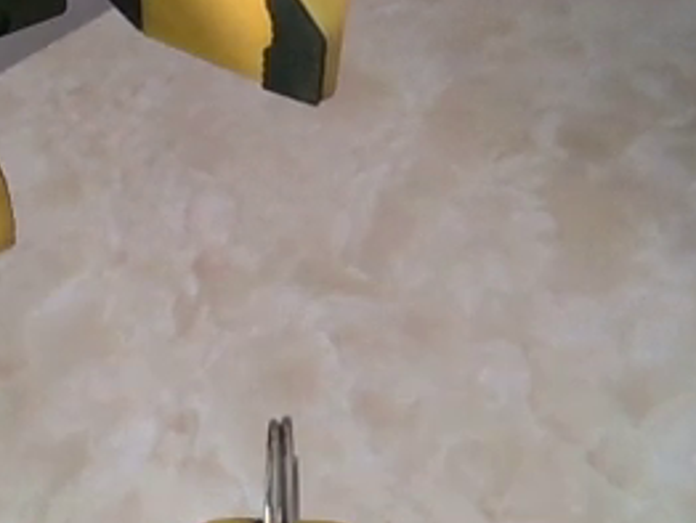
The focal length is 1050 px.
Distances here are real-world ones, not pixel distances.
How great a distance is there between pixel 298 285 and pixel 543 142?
14.1 cm

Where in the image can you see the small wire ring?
(277, 468)

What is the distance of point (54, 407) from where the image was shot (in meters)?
0.497

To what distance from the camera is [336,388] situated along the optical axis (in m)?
0.461

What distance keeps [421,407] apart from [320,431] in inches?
1.73

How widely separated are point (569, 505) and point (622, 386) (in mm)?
55

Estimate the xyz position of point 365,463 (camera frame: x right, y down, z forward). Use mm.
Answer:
(6, 81, 432)

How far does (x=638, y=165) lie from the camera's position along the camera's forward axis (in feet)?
1.627

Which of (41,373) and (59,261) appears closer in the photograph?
(41,373)

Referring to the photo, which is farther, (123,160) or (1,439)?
(123,160)

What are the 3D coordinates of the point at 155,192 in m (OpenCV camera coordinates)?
(-0.109, -0.039, 0.584)

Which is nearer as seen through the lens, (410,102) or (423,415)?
(423,415)

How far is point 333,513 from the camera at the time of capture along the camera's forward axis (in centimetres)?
42.1

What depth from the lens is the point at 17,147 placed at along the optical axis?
0.649 metres

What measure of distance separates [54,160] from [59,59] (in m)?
0.111

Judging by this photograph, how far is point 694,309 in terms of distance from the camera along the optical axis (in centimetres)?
43.7

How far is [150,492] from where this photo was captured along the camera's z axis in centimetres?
45.1

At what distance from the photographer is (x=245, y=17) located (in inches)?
6.57
